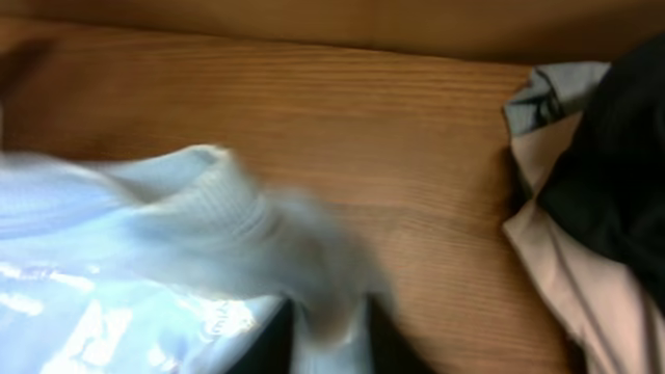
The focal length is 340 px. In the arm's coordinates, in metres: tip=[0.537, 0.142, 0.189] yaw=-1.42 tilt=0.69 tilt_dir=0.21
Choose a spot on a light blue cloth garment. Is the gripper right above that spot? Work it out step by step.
Light blue cloth garment: pixel (158, 254)
Going straight down, the gripper lands at: (340, 287)
Error right in the image ≈ -0.161 m
Error up in the image ≈ 0.026 m
Image right, in the arm's axes = (cos(yaw), sin(yaw)) = (cos(-1.42), sin(-1.42)) = (0.150, -0.989)
Image up, in the arm's axes = (-sin(yaw), cos(yaw)) = (0.989, 0.150)
Move = error right · image right + error up · image up = -0.161 · (0.150, -0.989) + 0.026 · (0.989, 0.150) = (0.002, 0.163) m
Goal = tip + move = (0.537, 0.142) + (0.002, 0.163) = (0.539, 0.305) m
Length of the move = √(0.002² + 0.163²) = 0.163 m
Lined up (within 0.02 m)? 0.163 ≥ 0.02, so no
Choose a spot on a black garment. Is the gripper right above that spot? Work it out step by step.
Black garment: pixel (601, 197)
Going straight down, the gripper lands at: (340, 287)
Error right in the image ≈ 0.133 m
Error up in the image ≈ 0.048 m
Image right, in the arm's axes = (cos(yaw), sin(yaw)) = (cos(-1.42), sin(-1.42)) = (0.150, -0.989)
Image up, in the arm's axes = (-sin(yaw), cos(yaw)) = (0.989, 0.150)
Move = error right · image right + error up · image up = 0.133 · (0.150, -0.989) + 0.048 · (0.989, 0.150) = (0.067, -0.124) m
Goal = tip + move = (0.537, 0.142) + (0.067, -0.124) = (0.604, 0.018) m
Length of the move = √(0.067² + (-0.124)²) = 0.141 m
Lined up (within 0.02 m)? 0.141 ≥ 0.02, so no
